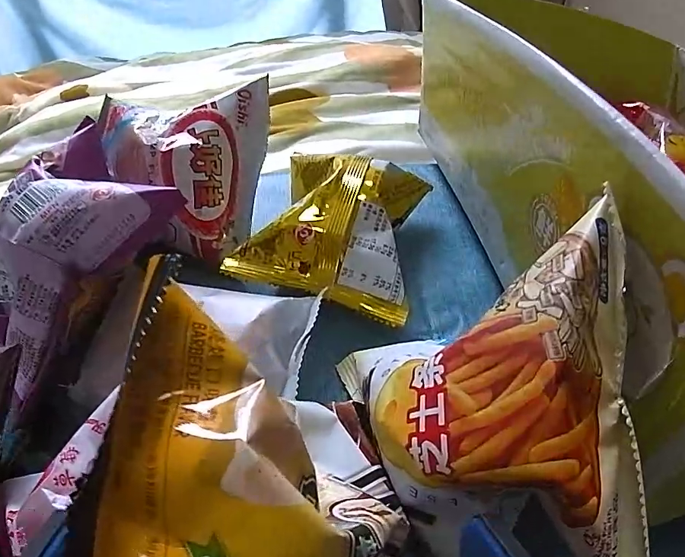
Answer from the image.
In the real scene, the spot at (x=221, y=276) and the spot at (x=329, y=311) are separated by 6 cm, point to point.
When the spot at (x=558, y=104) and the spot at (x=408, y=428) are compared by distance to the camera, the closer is the spot at (x=408, y=428).
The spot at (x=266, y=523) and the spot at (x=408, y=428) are 5 cm apart.
